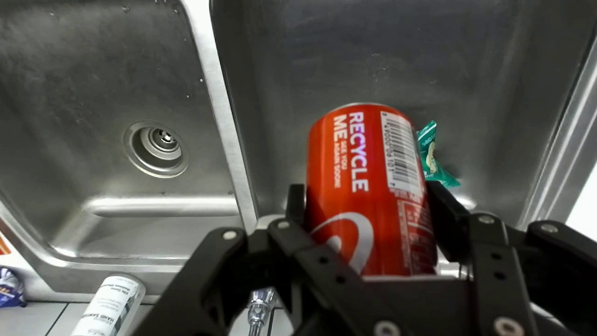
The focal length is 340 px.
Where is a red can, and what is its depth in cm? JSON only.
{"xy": [361, 158], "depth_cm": 14.3}
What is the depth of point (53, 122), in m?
0.564
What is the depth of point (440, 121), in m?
0.510
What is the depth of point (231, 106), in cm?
38.7
